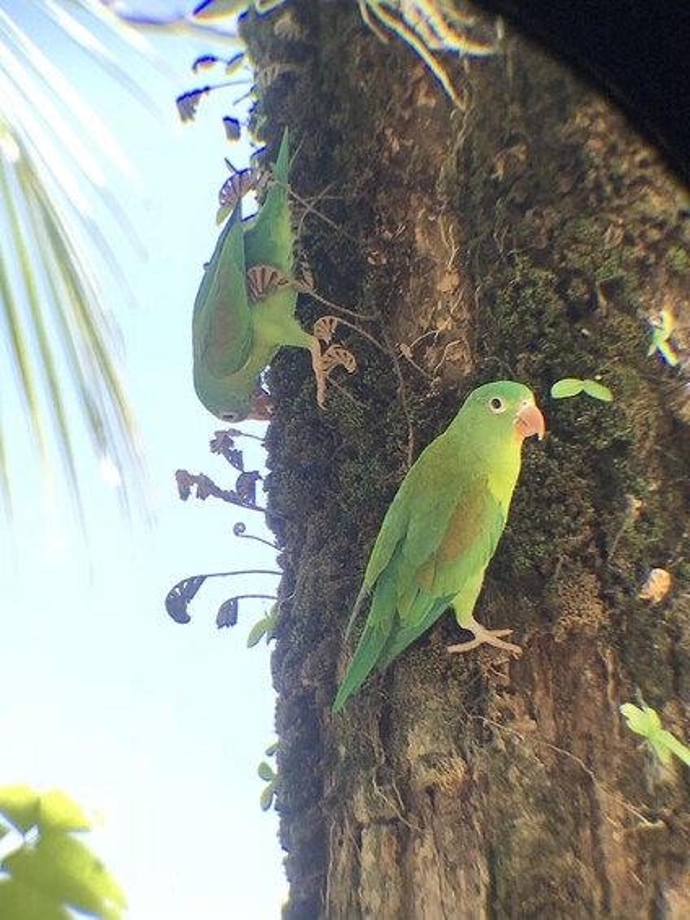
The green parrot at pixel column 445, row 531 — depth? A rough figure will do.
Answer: approx. 60 centimeters
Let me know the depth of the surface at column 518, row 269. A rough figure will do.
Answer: approx. 62 centimeters
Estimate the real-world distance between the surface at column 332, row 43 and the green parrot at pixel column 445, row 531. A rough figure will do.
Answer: approx. 28 centimeters
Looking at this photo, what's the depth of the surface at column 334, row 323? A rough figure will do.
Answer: approx. 66 centimeters
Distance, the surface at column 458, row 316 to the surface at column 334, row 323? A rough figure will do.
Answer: approx. 6 centimeters
